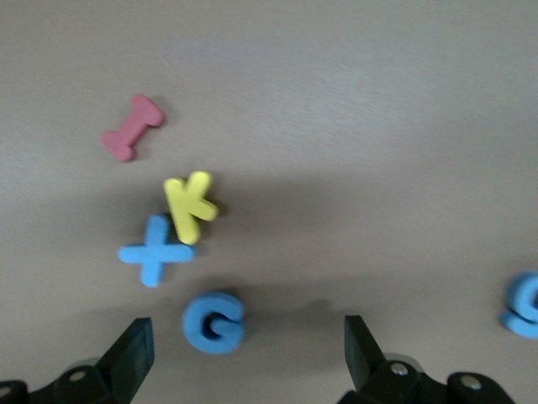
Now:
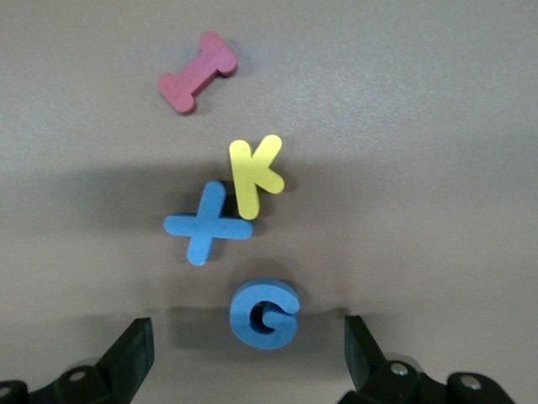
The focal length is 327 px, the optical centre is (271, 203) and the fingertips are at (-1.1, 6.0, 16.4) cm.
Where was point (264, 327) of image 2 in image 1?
[214, 335]
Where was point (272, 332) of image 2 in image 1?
[222, 338]
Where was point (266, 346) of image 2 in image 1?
[219, 350]
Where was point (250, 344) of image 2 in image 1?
[204, 350]
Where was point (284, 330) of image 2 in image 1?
[232, 336]
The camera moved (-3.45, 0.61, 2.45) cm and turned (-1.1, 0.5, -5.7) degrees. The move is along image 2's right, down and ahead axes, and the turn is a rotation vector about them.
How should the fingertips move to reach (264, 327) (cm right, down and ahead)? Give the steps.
Match in image 1: (214, 335)
Lens distortion: small
Without the rotation = (214, 335) rotated by (1.1, -0.5, 5.7) degrees = (199, 322)
Disparity in x = 199 - 264 = -65 px
Pixels from centre = 199 - 271 = -72 px
Depth = (focal length × move right - pixels from centre × move ahead) / disparity = (327 × (-3.45) - (-72) × 2.45) / (-65) = (-1128.15 - (-176.4)) / (-65) = -951.75 / (-65) = 14.6 cm
Right of the camera = (x - centre x) × depth / focal length = (264 - 271) × 14.6 / 327 = -0.3 cm
Down from the camera = (y - centre y) × depth / focal length = (327 - 203) × 14.6 / 327 = 5.5 cm
From the fingertips = (right, down, depth) - fingertips = (-0.3, 5.5, 14.6) - (-1.1, 6.0, 16.4) = (0.8, -0.5, -1.8) cm
Between the fingers? yes
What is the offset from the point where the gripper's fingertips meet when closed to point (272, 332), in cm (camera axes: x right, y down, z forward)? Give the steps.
Match in image 1: (222, 338)
Lens distortion: small
Without the rotation = (222, 338) rotated by (1.1, -0.5, 5.7) degrees = (207, 325)
Disparity in x = 207 - 272 = -65 px
Pixels from centre = 207 - 271 = -64 px
Depth = (focal length × move right - pixels from centre × move ahead) / disparity = (327 × (-3.45) - (-64) × 2.45) / (-65) = (-1128.15 - (-156.8)) / (-65) = -971.35 / (-65) = 14.9 cm
Right of the camera = (x - centre x) × depth / focal length = (272 - 271) × 14.9 / 327 = 0.0 cm
Down from the camera = (y - centre y) × depth / focal length = (332 - 203) × 14.9 / 327 = 5.9 cm
From the fingertips = (right, down, depth) - fingertips = (0.0, 5.9, 14.9) - (-1.1, 6.0, 16.4) = (1.1, -0.1, -1.5) cm
Between the fingers? yes
